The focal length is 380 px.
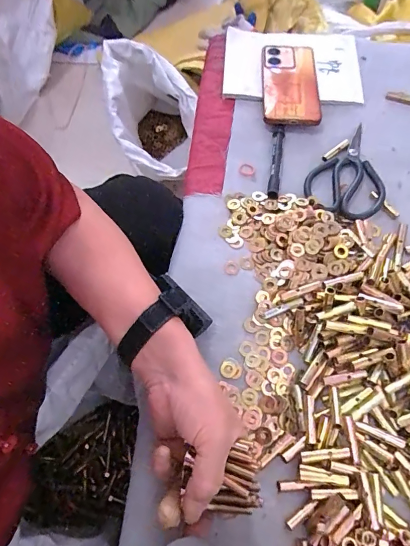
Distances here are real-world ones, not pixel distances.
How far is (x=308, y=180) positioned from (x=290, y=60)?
0.606 ft

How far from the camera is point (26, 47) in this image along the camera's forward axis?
0.972 metres

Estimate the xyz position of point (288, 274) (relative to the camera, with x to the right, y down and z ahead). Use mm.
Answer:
(92, 2, 420)

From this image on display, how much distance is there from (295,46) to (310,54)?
2.5 cm

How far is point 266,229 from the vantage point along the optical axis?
448 millimetres

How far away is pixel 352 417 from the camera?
0.359 meters

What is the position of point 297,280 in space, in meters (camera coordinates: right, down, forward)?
(0.101, 0.008, 0.416)

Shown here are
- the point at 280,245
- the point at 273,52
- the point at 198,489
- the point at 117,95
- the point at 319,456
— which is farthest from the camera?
the point at 117,95

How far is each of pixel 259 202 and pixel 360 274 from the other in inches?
5.68

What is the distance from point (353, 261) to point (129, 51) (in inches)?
24.37

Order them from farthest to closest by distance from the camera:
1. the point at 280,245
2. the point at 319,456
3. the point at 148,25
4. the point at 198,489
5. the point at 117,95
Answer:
the point at 148,25
the point at 117,95
the point at 280,245
the point at 319,456
the point at 198,489

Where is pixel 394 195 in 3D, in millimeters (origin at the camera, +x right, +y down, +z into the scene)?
(249, -102, 500)

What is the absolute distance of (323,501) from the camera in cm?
33.8

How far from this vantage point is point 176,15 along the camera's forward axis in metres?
1.054

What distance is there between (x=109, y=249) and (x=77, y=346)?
145 millimetres

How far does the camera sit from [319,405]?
0.379 meters

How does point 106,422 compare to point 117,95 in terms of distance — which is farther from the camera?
point 117,95

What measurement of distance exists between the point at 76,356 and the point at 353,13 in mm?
1153

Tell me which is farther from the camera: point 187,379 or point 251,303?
point 251,303

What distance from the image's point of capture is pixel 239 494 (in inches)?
11.80

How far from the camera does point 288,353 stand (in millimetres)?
402

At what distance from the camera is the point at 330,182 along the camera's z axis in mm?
484

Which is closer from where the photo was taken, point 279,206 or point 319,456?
point 319,456
